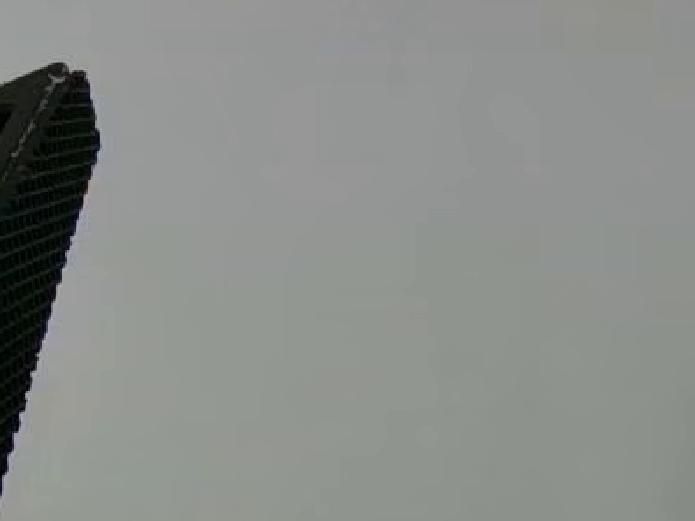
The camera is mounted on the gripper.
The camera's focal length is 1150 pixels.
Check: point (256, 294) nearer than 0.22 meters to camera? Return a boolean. False
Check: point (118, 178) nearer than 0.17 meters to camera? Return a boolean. False
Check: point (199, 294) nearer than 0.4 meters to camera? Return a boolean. True
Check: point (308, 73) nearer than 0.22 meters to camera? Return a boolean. False
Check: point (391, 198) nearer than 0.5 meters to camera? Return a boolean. True
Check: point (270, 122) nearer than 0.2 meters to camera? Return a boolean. False
